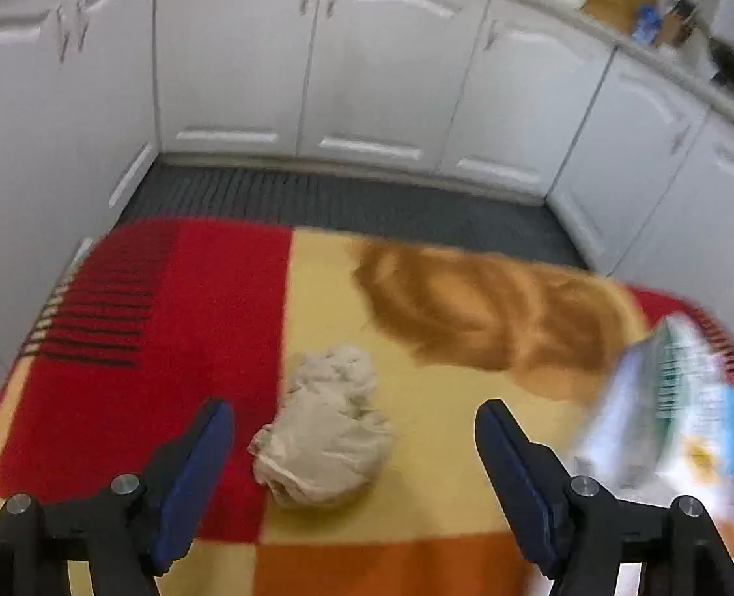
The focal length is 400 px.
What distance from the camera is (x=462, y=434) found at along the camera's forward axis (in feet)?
0.576

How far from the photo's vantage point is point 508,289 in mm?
250

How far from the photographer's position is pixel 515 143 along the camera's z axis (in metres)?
1.225

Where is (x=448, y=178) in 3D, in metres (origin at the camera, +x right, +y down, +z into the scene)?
(0.280, -0.411, 1.314)

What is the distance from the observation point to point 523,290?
0.252m

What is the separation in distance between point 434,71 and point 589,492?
47.14 inches

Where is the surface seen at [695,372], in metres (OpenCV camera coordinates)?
(0.165, 0.035, 0.148)

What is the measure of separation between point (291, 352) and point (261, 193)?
1047 mm

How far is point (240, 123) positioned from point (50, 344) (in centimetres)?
111.7

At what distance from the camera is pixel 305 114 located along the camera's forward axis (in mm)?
1107

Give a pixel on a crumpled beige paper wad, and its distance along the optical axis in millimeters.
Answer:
(323, 431), 128 millimeters

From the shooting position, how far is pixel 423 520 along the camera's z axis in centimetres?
14.4

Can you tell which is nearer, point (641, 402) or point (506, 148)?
point (641, 402)

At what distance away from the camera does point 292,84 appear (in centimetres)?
102.5

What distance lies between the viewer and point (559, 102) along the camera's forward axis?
110.0 centimetres

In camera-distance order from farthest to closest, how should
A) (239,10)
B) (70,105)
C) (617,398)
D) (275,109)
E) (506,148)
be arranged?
(506,148)
(275,109)
(239,10)
(70,105)
(617,398)

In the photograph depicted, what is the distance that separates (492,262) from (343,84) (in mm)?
991

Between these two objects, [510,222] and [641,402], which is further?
[510,222]
